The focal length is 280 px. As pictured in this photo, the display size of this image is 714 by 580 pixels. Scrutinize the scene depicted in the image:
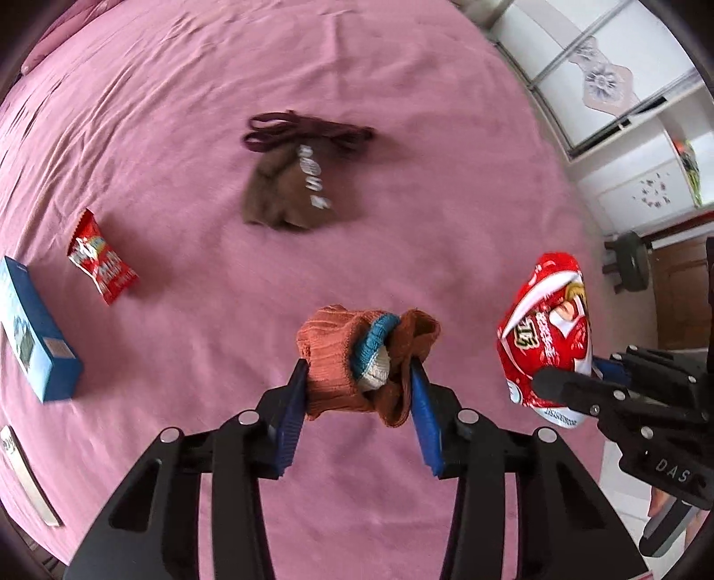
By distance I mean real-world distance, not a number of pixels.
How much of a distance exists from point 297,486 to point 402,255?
0.647 feet

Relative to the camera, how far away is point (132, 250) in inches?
6.58

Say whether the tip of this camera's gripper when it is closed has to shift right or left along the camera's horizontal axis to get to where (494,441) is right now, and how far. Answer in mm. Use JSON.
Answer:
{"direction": "right", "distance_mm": 39}

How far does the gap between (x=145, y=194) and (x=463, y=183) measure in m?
0.296

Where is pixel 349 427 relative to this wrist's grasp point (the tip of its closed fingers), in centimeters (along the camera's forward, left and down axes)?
(5.2, 0.6, 5.8)

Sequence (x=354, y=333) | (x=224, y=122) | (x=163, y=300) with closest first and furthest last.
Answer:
(x=354, y=333) → (x=163, y=300) → (x=224, y=122)

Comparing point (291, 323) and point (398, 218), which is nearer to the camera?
point (291, 323)

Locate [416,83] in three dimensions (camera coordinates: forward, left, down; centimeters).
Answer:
(24.6, -6.9, -25.4)

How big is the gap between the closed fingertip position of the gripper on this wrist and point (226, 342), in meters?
0.102

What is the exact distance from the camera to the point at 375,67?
0.778 ft

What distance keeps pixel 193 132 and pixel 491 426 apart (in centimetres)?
30.1

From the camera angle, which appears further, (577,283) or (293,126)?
(293,126)

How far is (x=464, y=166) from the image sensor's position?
0.240 m

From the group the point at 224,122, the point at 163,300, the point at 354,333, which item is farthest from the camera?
the point at 224,122

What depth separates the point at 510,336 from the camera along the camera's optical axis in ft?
0.387

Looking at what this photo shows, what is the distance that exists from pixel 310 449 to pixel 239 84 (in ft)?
1.139

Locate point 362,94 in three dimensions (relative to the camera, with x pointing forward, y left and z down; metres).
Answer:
(0.227, -0.004, -0.210)

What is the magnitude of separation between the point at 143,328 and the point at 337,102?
0.265m

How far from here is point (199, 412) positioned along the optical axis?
0.534 feet

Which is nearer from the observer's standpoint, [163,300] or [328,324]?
[328,324]

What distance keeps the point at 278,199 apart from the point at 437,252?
0.132m

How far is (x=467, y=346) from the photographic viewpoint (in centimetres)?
21.2

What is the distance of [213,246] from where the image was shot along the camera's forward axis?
18.3 cm

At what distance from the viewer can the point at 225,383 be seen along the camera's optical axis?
0.171 meters

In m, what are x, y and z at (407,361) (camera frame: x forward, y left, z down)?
(0.105, -0.019, 0.025)

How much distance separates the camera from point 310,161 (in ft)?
0.618

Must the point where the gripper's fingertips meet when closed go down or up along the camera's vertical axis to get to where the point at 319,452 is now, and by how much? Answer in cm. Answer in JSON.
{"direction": "down", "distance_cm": 7.7}
